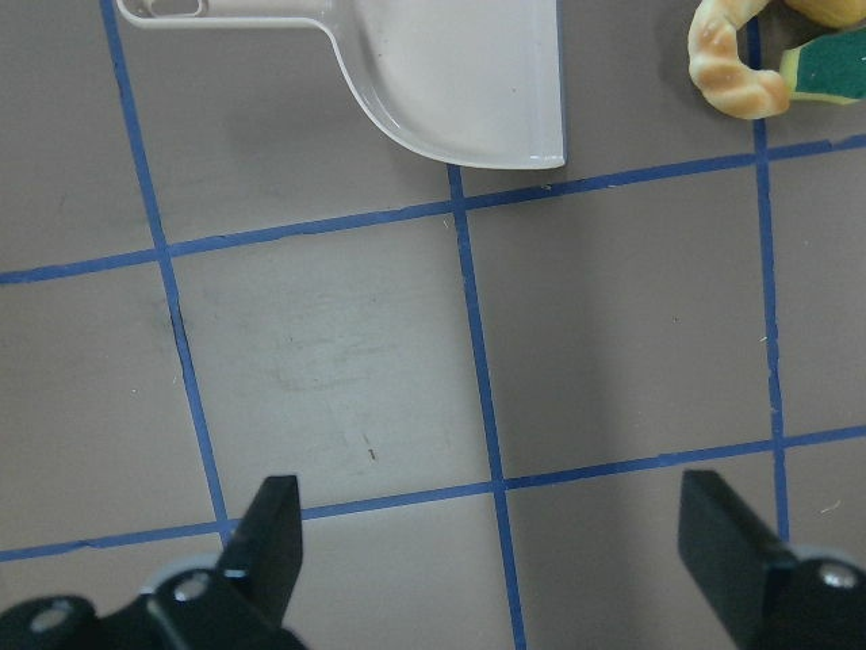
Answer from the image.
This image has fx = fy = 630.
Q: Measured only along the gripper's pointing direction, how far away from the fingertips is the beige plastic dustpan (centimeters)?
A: 35.3 centimeters along the approach axis.
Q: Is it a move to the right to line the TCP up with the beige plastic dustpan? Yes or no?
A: No
